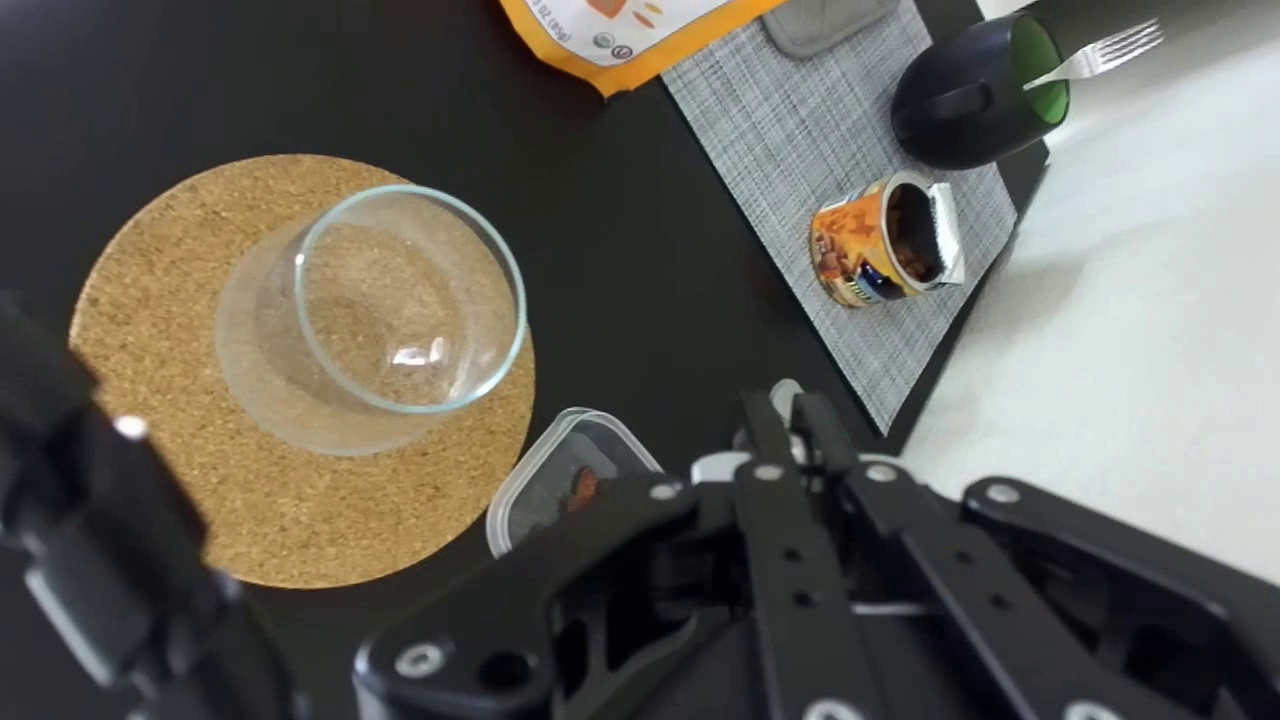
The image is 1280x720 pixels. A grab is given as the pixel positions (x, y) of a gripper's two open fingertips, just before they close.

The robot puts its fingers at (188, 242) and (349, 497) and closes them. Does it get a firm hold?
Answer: No

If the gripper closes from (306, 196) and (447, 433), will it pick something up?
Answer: Yes

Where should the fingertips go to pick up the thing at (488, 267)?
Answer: [[322, 190], [457, 428]]

